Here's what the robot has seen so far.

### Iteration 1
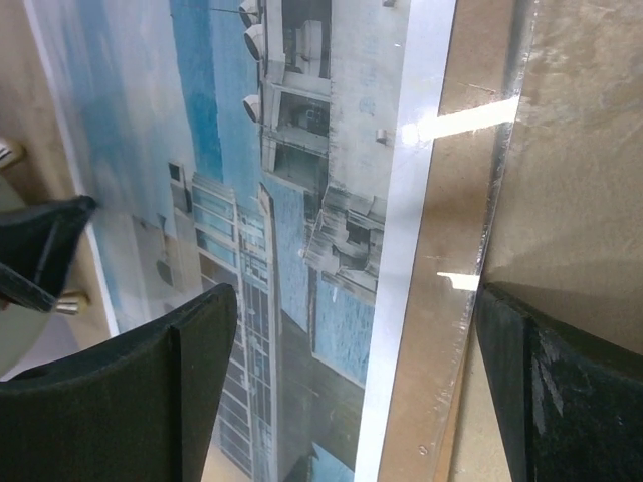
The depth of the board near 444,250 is 5.9 inches.
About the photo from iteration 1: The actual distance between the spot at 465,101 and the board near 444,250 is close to 2.0 inches.

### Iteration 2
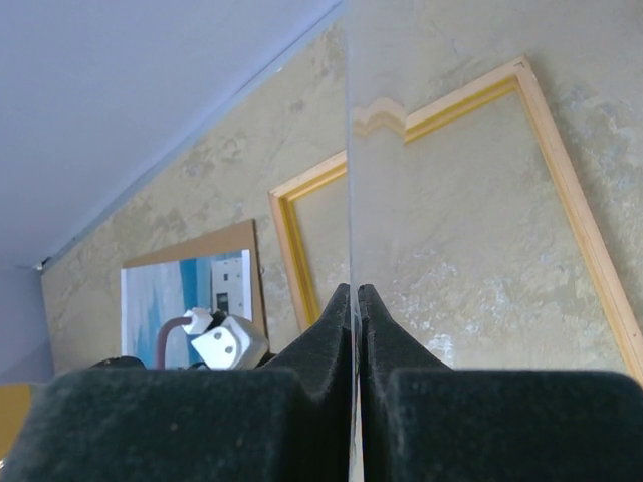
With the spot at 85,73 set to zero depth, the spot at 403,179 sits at -3.1 inches.
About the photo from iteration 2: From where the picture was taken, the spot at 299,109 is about 22.7 inches away.
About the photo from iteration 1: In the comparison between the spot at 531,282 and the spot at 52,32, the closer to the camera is the spot at 531,282.
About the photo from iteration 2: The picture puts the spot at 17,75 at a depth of 21.1 inches.
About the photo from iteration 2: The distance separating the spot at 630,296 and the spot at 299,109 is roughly 16.9 inches.
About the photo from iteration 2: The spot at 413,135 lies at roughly 18.8 inches from the camera.
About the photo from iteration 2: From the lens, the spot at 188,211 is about 27.1 inches away.
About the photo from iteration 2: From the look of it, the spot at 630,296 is 13.6 inches from the camera.
